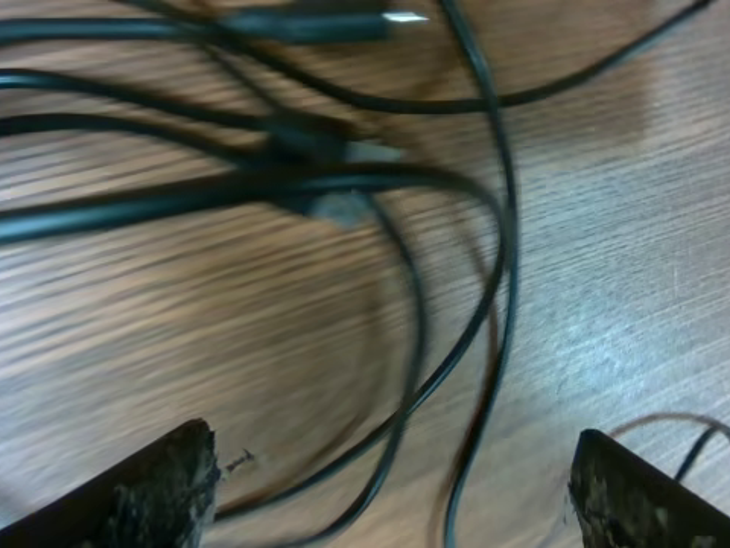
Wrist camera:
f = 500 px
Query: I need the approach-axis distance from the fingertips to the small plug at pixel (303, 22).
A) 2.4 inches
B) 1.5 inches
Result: A)
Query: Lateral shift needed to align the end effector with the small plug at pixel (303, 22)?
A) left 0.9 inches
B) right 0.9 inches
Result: A)
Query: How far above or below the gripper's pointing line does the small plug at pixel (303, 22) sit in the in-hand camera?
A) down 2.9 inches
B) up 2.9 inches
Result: B)
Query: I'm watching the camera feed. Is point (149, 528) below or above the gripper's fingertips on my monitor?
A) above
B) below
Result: B)
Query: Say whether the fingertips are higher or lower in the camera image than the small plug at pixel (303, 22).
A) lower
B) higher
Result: A)
